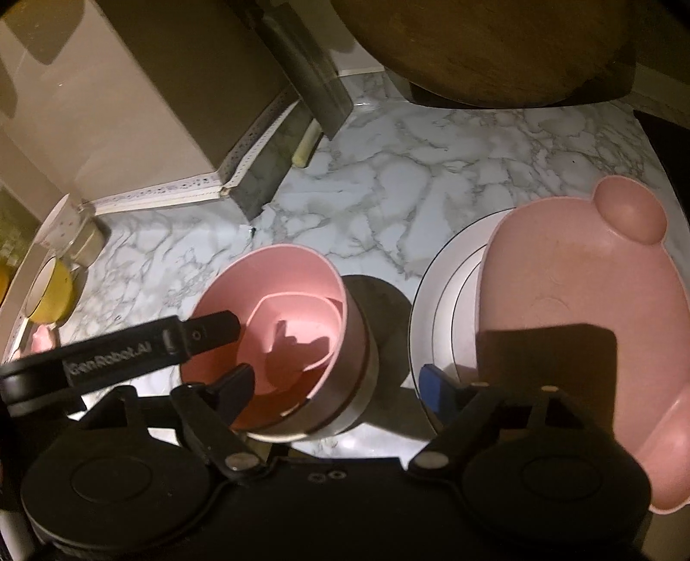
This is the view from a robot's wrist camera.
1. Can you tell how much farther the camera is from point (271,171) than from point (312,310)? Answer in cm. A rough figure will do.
17
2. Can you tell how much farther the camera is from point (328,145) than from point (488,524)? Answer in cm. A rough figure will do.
35
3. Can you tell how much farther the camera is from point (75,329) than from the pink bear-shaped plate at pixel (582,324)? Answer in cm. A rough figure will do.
23
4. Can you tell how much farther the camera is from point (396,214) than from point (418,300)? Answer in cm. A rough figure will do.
9
